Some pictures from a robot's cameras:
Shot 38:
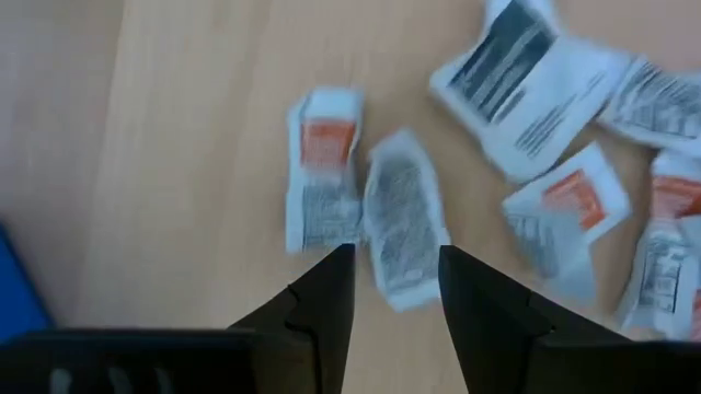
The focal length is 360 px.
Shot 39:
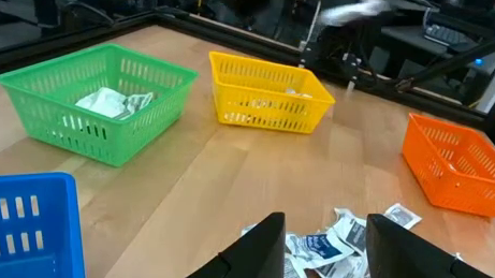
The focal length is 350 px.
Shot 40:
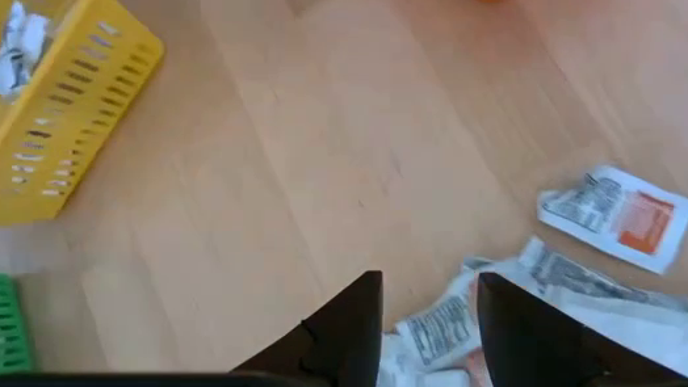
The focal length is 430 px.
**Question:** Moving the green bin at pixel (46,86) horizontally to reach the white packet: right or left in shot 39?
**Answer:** right

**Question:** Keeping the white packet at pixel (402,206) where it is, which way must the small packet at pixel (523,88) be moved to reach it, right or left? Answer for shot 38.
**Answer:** left

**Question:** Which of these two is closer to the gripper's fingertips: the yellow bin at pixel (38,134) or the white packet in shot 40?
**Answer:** the white packet

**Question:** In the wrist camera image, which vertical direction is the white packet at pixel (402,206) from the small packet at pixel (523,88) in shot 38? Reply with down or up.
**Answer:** down

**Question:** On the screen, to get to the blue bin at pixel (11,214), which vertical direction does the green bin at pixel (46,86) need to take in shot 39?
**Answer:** down

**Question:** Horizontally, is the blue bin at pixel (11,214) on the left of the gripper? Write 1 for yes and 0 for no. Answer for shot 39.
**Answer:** 1

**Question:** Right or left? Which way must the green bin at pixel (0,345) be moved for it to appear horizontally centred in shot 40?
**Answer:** right

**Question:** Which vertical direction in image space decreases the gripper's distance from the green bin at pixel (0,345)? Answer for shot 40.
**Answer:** down

